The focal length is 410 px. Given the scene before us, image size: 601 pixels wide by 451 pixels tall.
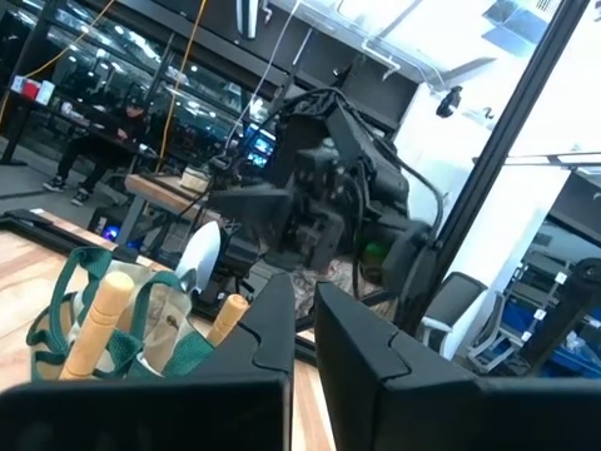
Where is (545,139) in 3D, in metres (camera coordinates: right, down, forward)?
(2.077, -0.729, 3.569)

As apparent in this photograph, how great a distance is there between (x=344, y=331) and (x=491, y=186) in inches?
31.11

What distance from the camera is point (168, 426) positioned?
0.036 meters

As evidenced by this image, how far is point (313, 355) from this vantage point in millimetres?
92

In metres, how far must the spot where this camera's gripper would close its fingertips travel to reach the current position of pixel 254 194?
0.295

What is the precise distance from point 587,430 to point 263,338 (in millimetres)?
46

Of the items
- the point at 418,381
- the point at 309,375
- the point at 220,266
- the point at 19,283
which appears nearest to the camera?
the point at 418,381

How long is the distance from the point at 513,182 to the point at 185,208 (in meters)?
3.071

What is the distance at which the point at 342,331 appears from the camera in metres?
0.079

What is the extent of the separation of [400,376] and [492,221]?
13.284ft

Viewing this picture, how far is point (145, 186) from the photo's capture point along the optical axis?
1.906m

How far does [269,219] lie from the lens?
0.402 m

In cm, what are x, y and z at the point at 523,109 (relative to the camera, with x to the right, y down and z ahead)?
(40.4, -21.0, 75.8)

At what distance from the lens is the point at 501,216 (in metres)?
3.732

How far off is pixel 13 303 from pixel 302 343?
0.564m

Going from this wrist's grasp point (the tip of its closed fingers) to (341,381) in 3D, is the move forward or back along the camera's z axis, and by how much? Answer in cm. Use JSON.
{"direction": "back", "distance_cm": 3.2}

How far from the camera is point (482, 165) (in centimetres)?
77.8

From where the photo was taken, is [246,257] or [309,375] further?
[246,257]

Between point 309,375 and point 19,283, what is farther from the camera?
point 19,283

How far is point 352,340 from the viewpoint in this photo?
0.074 meters

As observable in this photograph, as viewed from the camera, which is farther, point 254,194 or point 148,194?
point 148,194

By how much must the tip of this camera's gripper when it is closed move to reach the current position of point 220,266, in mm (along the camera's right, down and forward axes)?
(-155, 57, 650)

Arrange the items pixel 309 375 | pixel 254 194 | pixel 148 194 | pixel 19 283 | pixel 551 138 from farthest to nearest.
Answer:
pixel 551 138
pixel 148 194
pixel 19 283
pixel 254 194
pixel 309 375

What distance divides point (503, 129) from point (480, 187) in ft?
0.367

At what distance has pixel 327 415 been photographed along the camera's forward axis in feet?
0.273

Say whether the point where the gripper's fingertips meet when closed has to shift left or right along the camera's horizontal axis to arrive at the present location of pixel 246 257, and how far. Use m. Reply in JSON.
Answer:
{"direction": "left", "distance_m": 0.109}

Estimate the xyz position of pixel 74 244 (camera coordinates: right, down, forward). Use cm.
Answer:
(-41.8, 3.6, 72.2)
